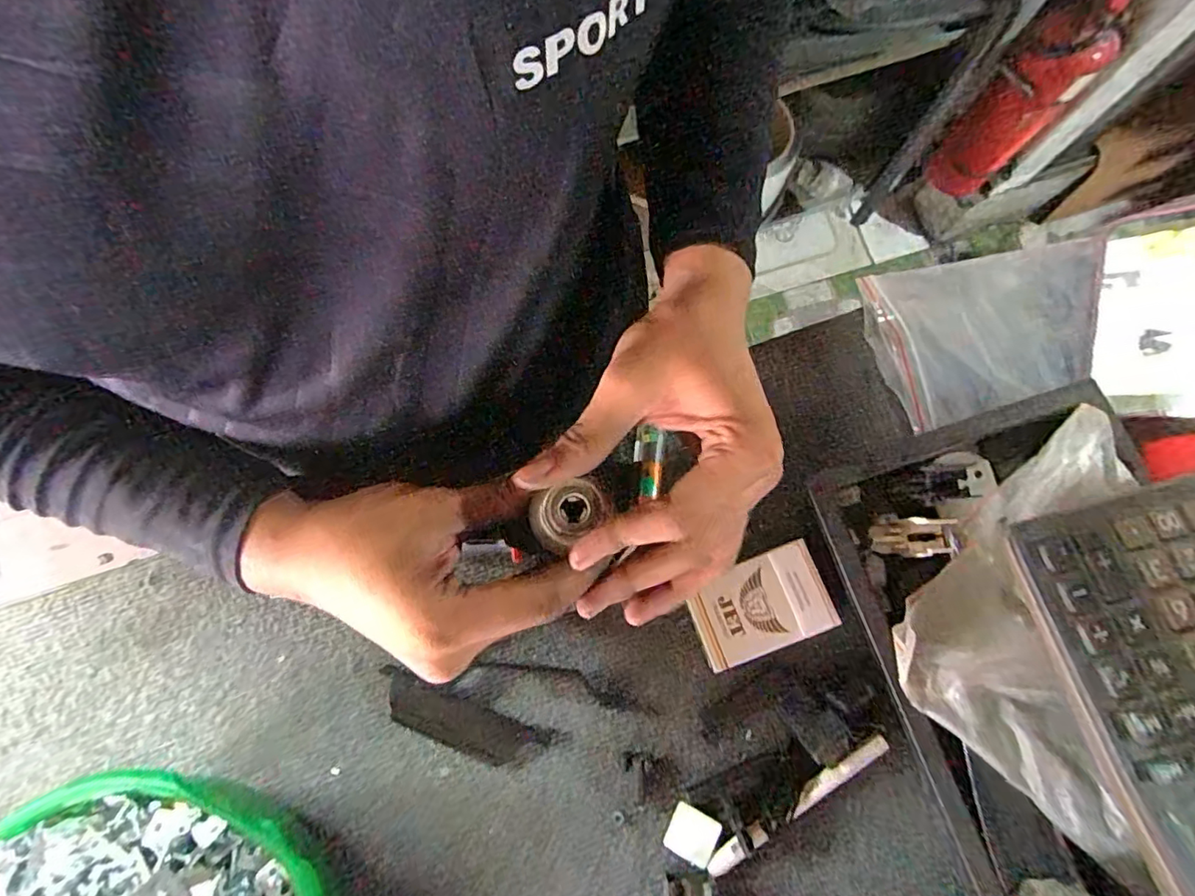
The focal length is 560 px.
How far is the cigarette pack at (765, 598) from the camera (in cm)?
37.9
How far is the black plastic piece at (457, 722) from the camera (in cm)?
37.9
